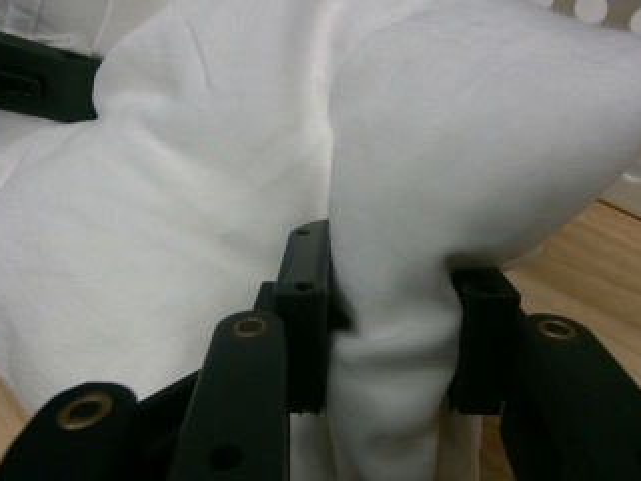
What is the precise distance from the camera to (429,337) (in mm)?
78

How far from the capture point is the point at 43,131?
152mm

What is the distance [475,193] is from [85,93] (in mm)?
130

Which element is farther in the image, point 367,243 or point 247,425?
point 367,243

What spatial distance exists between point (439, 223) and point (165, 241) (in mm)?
73

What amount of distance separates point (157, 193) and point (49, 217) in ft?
0.109

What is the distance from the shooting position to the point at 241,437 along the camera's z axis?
0.048m

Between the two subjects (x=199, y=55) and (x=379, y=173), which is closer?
(x=379, y=173)

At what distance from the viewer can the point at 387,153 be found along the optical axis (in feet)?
0.270

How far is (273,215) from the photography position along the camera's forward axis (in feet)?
0.362

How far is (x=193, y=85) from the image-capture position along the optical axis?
0.404 feet

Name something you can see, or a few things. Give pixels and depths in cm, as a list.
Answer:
- pillow [209,151]: 11.9 cm

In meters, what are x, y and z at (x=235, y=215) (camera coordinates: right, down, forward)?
(-0.022, -0.007, 0.114)

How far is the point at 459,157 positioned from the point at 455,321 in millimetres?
29

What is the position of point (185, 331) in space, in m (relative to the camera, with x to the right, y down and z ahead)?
(-0.031, 0.021, 0.103)

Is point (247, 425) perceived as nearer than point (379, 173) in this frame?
Yes

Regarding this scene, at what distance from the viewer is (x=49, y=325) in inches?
4.41

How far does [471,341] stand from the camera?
0.238 feet
